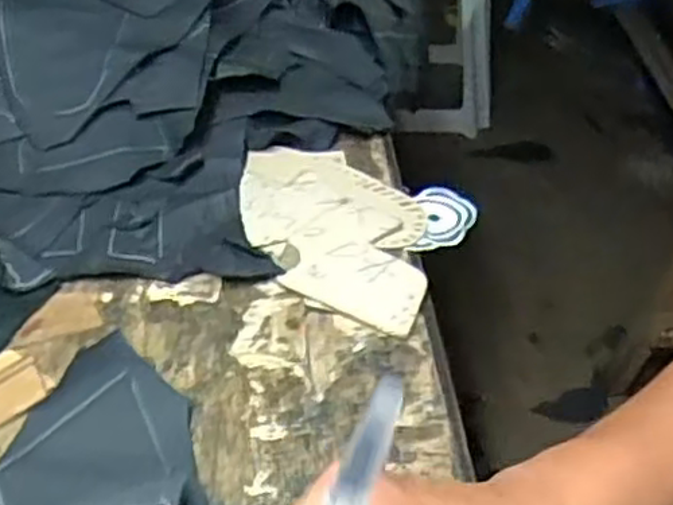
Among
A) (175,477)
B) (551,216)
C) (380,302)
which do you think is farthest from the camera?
(551,216)

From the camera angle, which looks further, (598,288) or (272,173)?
(598,288)

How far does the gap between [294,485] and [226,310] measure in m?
0.119

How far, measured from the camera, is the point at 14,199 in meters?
0.530

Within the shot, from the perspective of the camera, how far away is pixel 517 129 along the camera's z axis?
1.903m

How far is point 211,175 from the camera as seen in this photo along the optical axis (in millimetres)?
546

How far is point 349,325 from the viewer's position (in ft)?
1.507

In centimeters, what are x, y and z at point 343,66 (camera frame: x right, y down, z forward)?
(0.6, -14.3, 65.8)

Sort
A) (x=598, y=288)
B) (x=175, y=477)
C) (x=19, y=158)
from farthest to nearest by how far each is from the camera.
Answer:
(x=598, y=288)
(x=19, y=158)
(x=175, y=477)

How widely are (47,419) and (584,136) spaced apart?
66.56 inches

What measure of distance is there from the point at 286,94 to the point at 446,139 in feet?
4.386

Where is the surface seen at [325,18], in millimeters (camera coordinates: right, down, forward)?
(-9, -180, 658)

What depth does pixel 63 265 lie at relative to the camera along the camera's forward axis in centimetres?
48.7

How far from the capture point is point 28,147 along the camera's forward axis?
0.547m

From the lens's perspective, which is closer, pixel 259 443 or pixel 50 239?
pixel 259 443

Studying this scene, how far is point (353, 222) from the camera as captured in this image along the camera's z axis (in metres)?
0.514

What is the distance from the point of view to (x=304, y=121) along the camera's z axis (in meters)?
0.583

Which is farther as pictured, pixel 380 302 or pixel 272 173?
pixel 272 173

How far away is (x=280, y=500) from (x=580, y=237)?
134.9 centimetres

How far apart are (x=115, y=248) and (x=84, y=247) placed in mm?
18

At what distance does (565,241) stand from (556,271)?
0.081 metres

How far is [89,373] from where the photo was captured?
427 mm

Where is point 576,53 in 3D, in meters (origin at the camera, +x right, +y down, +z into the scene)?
(0.562, -0.466, 2.000)
